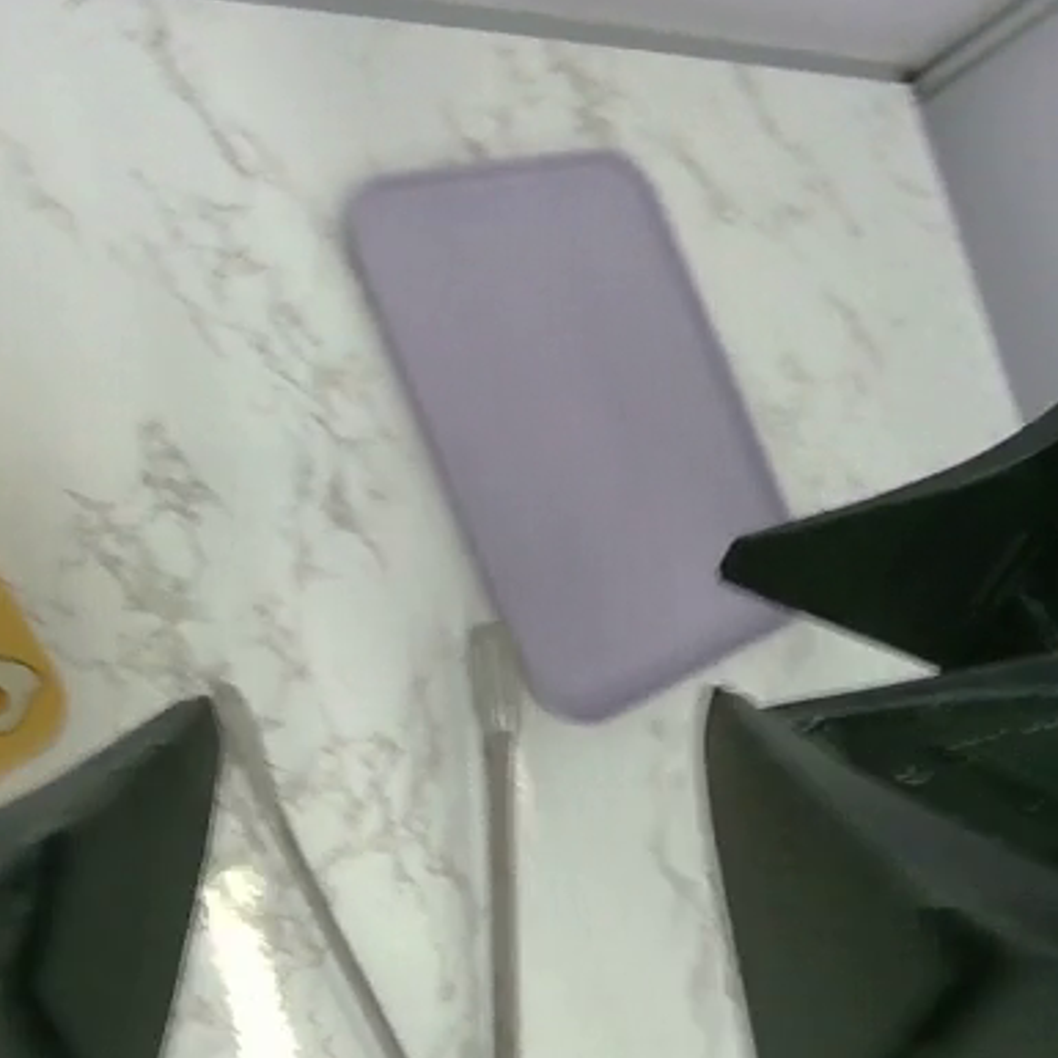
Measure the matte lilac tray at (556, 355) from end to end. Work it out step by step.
True size ≈ 30.7 cm
Endpoints: (482, 165), (685, 673)
Apparent size = √((685 − 482)² + (673 − 165)²) = 547 px
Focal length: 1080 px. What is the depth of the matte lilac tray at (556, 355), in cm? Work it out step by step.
Distance from the camera = focal length × true size / apparent size = 1080 × 30.7 / 547 = 60.6 cm
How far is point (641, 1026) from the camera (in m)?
0.54
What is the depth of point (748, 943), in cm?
12.9
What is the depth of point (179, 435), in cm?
48.7
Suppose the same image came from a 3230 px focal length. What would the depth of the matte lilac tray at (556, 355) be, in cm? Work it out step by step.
Distance from the camera = focal length × true size / apparent size = 3230 × 30.7 / 547 = 181.3 cm
